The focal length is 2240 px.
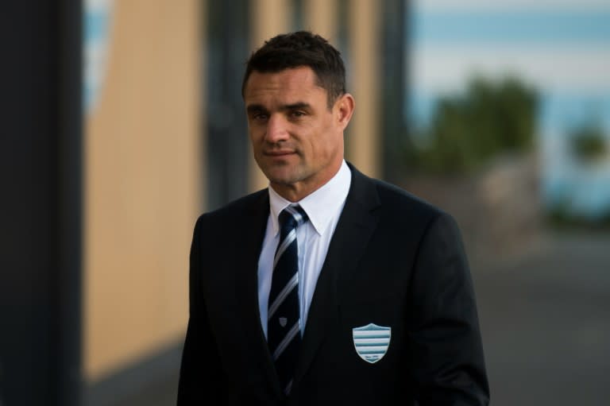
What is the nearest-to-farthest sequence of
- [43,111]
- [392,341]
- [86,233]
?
[392,341] → [43,111] → [86,233]

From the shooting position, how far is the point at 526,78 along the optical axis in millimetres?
31297

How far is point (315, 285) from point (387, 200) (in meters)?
0.26

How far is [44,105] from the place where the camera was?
29.8ft

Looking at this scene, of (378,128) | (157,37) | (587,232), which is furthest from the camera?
(587,232)

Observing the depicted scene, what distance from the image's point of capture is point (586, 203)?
37406 millimetres

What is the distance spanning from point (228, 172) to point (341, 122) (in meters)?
12.2

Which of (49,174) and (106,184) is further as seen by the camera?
(106,184)

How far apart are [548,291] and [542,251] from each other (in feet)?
23.7

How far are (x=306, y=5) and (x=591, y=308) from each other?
3.75 m

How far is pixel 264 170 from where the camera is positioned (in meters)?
3.91

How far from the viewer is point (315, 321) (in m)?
3.85

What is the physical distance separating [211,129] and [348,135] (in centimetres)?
878

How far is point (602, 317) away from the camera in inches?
713

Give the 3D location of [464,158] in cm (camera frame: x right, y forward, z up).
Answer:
(190, 2675, 53)

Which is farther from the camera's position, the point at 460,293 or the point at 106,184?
the point at 106,184

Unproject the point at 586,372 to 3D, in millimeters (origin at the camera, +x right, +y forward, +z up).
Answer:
(1730, 13781, -1040)

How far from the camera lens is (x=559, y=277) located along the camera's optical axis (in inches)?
913

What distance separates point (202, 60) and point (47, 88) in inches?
227

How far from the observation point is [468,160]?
26672 millimetres

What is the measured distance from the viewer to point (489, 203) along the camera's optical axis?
25.6 metres

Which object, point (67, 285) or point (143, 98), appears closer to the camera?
point (67, 285)

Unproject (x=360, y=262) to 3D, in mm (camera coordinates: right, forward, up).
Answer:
(98, 3918, -104)
